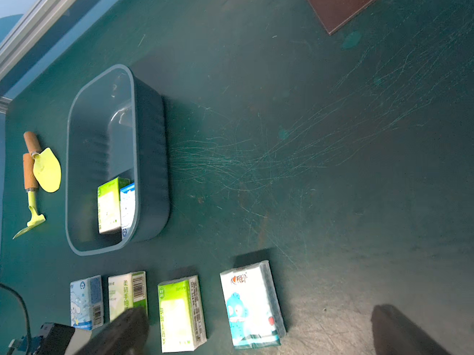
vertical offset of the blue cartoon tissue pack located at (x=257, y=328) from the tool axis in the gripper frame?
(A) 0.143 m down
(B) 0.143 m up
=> (A) 0.143 m down
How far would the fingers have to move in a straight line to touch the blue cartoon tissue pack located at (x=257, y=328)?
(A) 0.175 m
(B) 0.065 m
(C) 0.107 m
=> (A) 0.175 m
